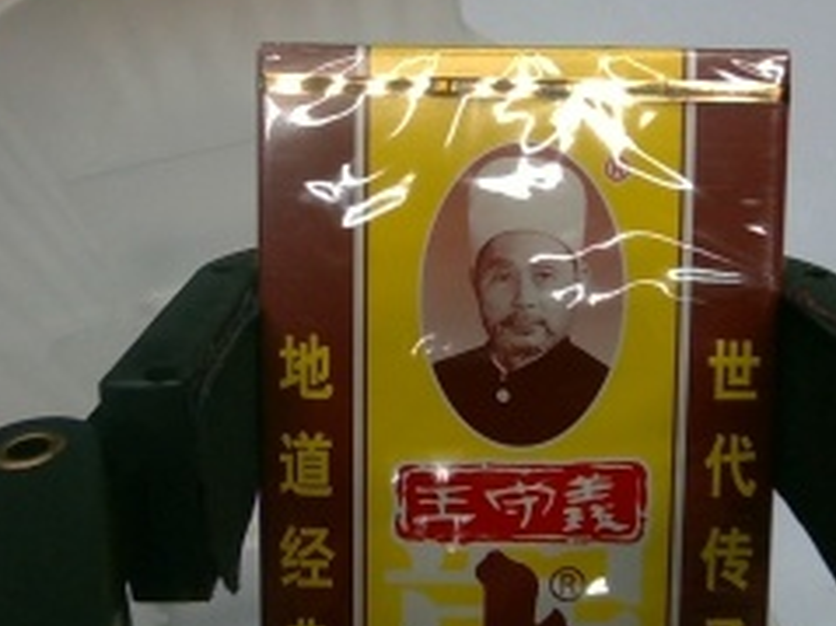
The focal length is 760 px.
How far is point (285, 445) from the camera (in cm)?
7.6
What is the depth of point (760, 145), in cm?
7.7
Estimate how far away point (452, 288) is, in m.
0.08
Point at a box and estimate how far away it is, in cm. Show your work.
Location: (522, 197)
Opposite edges: (262, 358), (773, 366)
Apparent span = sqrt((773 - 262)^2 + (366 - 358)^2) = 511 px
Actual span ≈ 5.2 cm
Depth = focal length * actual span / apparent span = 760 * 5.2 / 511 = 7.7 cm
